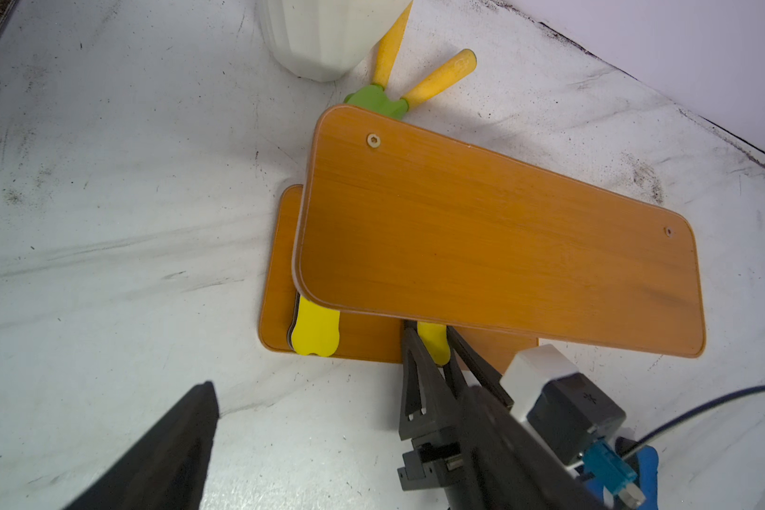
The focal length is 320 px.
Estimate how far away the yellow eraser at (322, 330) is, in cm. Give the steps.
True span ~ 3.7 cm
Edge pixels: (294, 323), (338, 334)
Span in the image = sqrt((338 - 294)**2 + (334 - 323)**2) = 45 px
Distance from the camera = focal length * true span / span in the image = 320 * 3.7 / 45 = 26.3 cm
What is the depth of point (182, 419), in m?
0.078
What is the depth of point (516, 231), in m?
0.185
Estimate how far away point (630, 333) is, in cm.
20.2
